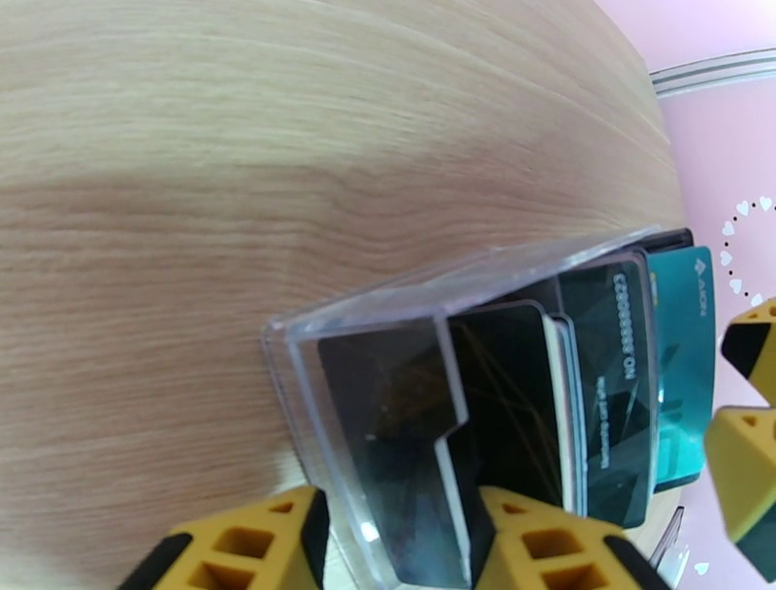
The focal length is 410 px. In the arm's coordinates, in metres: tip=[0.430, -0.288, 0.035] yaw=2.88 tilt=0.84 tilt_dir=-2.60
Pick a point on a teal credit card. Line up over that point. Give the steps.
Teal credit card: at (680, 273)
Spot straight below the gripper: (401, 502)
Offset right in the picture ≈ 0.074 m
Offset up in the picture ≈ 0.058 m
Picture right, in the arm's axes = (cos(yaw), sin(yaw)) = (cos(2.88), sin(2.88)) = (-0.966, 0.259)
Picture up, in the arm's axes = (-sin(yaw), cos(yaw)) = (-0.259, -0.966)
Move = offset right · picture right + offset up · picture up = 0.074 · (-0.966, 0.259) + 0.058 · (-0.259, -0.966) = (-0.087, -0.037) m
New position = tip + move = (0.430, -0.288) + (-0.087, -0.037) = (0.343, -0.325) m
Length of the move = √((-0.087)² + (-0.037)²) = 0.095 m
Lined up to begin with (within 0.02 m)? 0.095 ≥ 0.02, so no
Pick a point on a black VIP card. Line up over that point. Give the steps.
Black VIP card: at (604, 293)
Spot straight below the gripper: (401, 502)
Offset right in the picture ≈ 0.036 m
Offset up in the picture ≈ 0.050 m
Picture right, in the arm's axes = (cos(yaw), sin(yaw)) = (cos(2.88), sin(2.88)) = (-0.966, 0.259)
Picture up, in the arm's axes = (-sin(yaw), cos(yaw)) = (-0.259, -0.966)
Move = offset right · picture right + offset up · picture up = 0.036 · (-0.966, 0.259) + 0.050 · (-0.259, -0.966) = (-0.048, -0.039) m
New position = tip + move = (0.430, -0.288) + (-0.048, -0.039) = (0.382, -0.327) m
Length of the move = √((-0.048)² + (-0.039)²) = 0.062 m
Lined up to begin with (within 0.02 m)? 0.062 ≥ 0.02, so no
